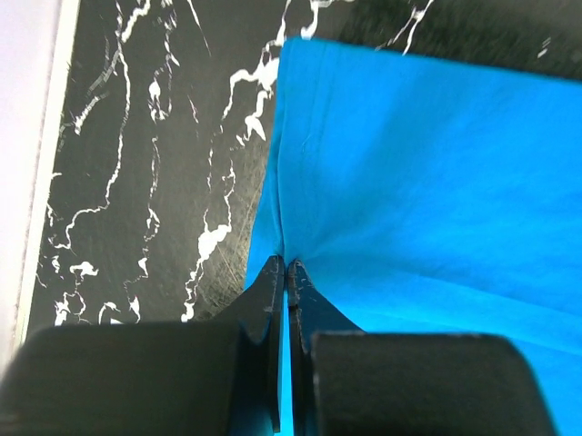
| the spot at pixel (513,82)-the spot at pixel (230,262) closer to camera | The spot at pixel (513,82) |
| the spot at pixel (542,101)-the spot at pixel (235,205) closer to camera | The spot at pixel (542,101) |
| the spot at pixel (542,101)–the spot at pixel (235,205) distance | 6 in |
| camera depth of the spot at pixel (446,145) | 5 in |
